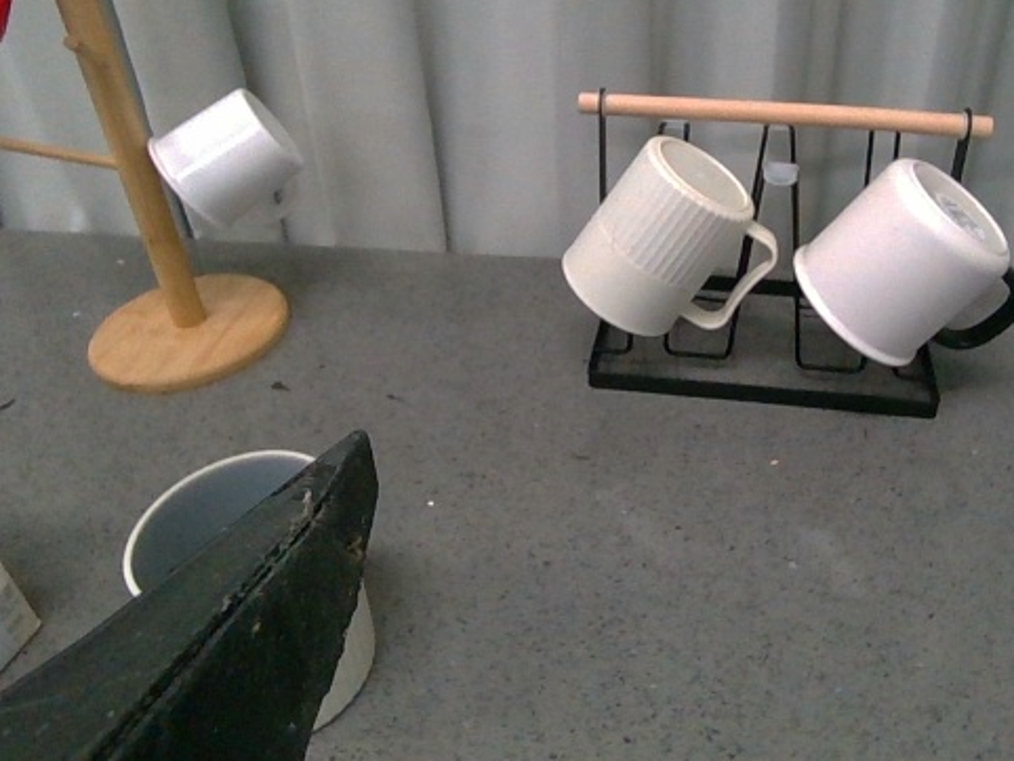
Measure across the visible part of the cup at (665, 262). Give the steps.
Actual size ~ 11.3 cm
Opposite edges: (617, 327), (732, 174)
Size in pixels = sqrt((732 - 617)**2 + (327 - 174)**2) = 191 px
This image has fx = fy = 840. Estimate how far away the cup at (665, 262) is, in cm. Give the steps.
Distance from the camera = focal length * actual size / size in pixels = 840 * 11.3 / 191 = 49.7 cm
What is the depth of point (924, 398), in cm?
53.4
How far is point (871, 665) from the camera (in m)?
0.380
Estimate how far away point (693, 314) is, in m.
0.522
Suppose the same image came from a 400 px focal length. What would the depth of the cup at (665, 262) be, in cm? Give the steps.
Distance from the camera = focal length * actual size / size in pixels = 400 * 11.3 / 191 = 23.7 cm
